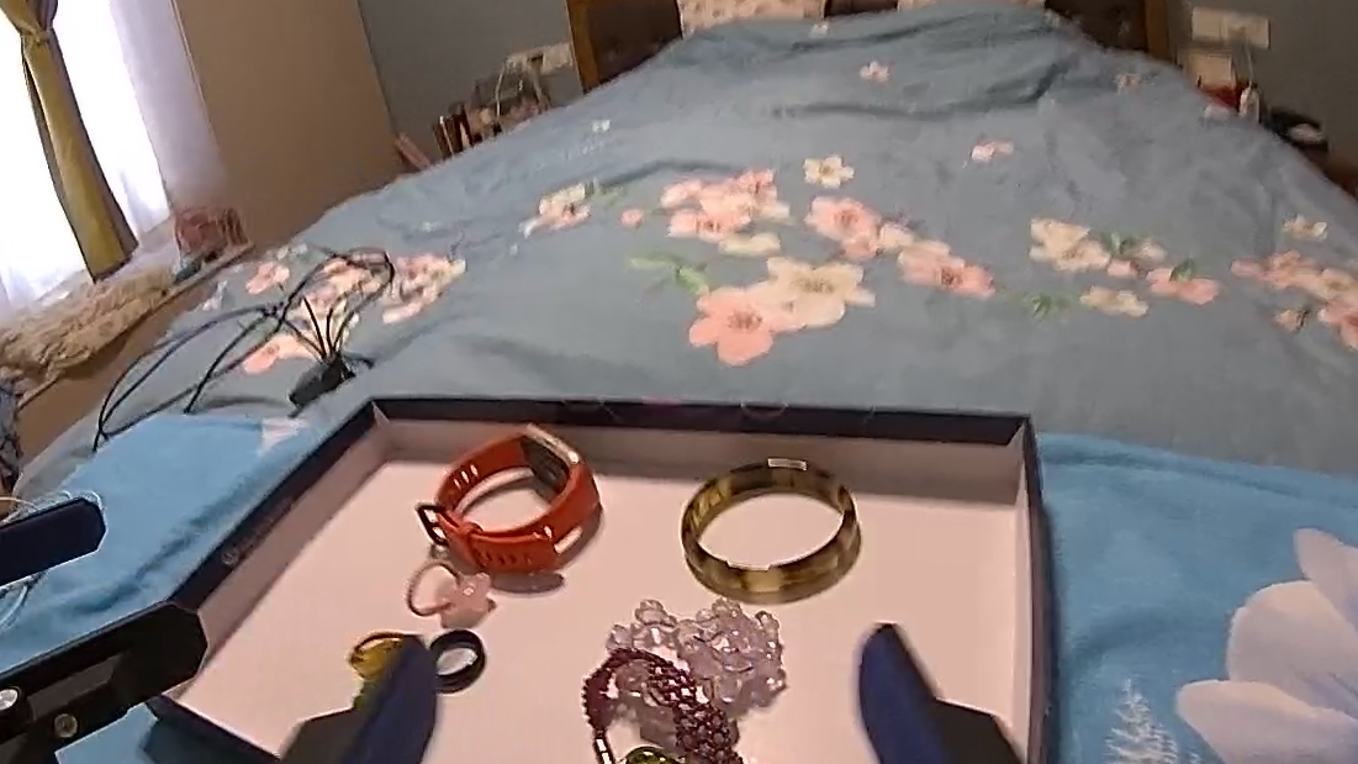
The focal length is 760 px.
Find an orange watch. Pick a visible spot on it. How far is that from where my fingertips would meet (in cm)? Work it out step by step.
Where the fingertips would meet: pixel (650, 665), depth ≈ 12.9 cm
Orange watch: pixel (513, 551), depth ≈ 26.9 cm
Ahead = object depth − fingertip depth = 26.9 − 12.9 = 14.0 cm
Right of the fingertips ≈ -4.8 cm
Down from the fingertips ≈ -0.2 cm
Straight-line distance = √(ahead² + right² + down²) = √(14.0² + (-4.8)² + (-0.2)²) = 14.8 cm
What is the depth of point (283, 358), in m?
0.81
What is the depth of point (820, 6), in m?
1.75
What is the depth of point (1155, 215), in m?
0.69
